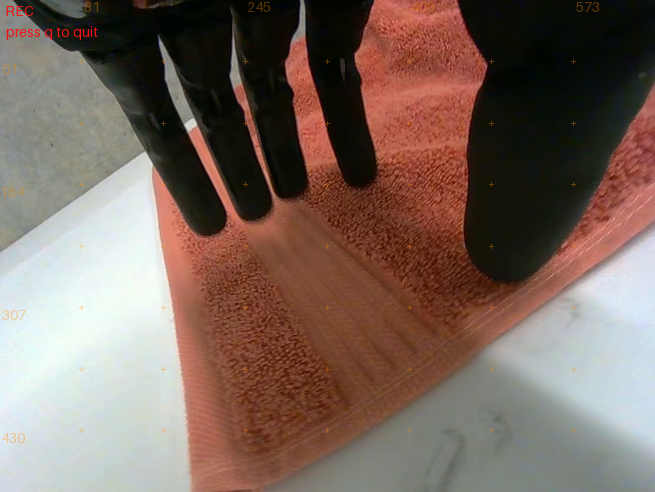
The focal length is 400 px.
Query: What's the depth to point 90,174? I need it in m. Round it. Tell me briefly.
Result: The scene depth at point 90,174 is 0.53 meters.
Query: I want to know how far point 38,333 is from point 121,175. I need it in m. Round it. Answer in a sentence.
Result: The segment joining point 38,333 and point 121,175 has a length of 0.31 meters.
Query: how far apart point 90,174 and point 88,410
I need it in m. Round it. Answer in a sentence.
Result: The actual distance between point 90,174 and point 88,410 is close to 0.47 meters.
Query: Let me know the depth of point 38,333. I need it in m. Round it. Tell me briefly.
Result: The distance between the lens and point 38,333 is 0.23 meters.
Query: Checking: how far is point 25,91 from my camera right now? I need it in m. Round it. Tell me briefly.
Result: Point 25,91 is at a depth of 0.47 meters.
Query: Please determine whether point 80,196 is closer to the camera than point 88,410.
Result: no
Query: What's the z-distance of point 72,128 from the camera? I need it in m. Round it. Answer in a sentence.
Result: The estimated depth of point 72,128 from the camera is 0.51 meters.
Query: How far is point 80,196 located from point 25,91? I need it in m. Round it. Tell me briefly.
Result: Going straight from point 80,196 to point 25,91 covers 0.13 meters.
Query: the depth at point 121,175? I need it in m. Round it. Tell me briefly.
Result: The camera sees point 121,175 at a depth of 0.49 meters.
